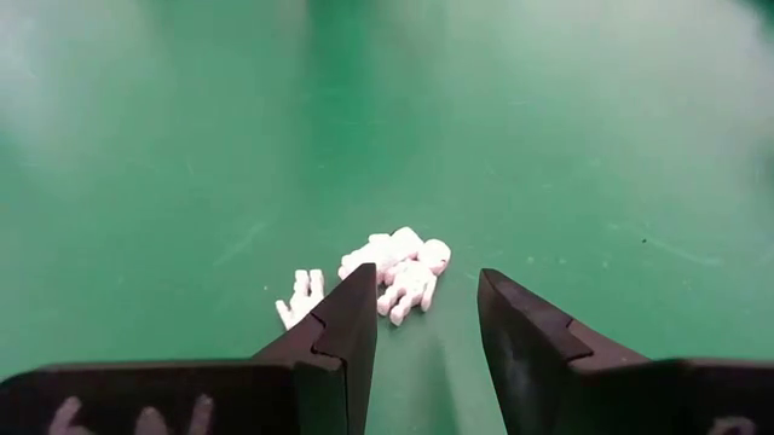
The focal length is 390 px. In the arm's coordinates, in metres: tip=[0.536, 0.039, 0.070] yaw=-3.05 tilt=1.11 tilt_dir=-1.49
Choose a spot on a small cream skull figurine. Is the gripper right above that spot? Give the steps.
Small cream skull figurine: pixel (413, 276)
Where the gripper would land: (417, 343)
Offset right in the picture ≈ -0.002 m
Offset up in the picture ≈ 0.023 m
Picture right, in the arm's axes = (cos(yaw), sin(yaw)) = (cos(-3.05), sin(-3.05)) = (-0.996, -0.091)
Picture up, in the arm's axes = (-sin(yaw), cos(yaw)) = (0.091, -0.996)
Move = offset right × picture right + offset up × picture up = -0.002 × (-0.996, -0.091) + 0.023 × (0.091, -0.996) = (0.004, -0.023) m
Target = tip + move = (0.536, 0.039) + (0.004, -0.023) = (0.540, 0.016) m
Distance to move = √(0.004² + (-0.023)²) = 0.023 m
Lined up (within 0.02 m)? 0.023 ≥ 0.02, so no
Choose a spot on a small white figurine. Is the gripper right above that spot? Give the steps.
Small white figurine: pixel (307, 296)
Where the gripper would land: (417, 343)
Offset right in the picture ≈ -0.039 m
Offset up in the picture ≈ 0.014 m
Picture right, in the arm's axes = (cos(yaw), sin(yaw)) = (cos(-3.05), sin(-3.05)) = (-0.996, -0.091)
Picture up, in the arm's axes = (-sin(yaw), cos(yaw)) = (0.091, -0.996)
Move = offset right × picture right + offset up × picture up = -0.039 × (-0.996, -0.091) + 0.014 × (0.091, -0.996) = (0.040, -0.010) m
Target = tip + move = (0.536, 0.039) + (0.040, -0.010) = (0.576, 0.029) m
Distance to move = √(0.040² + (-0.010)²) = 0.041 m
Lined up (within 0.02 m)? 0.041 ≥ 0.02, so no
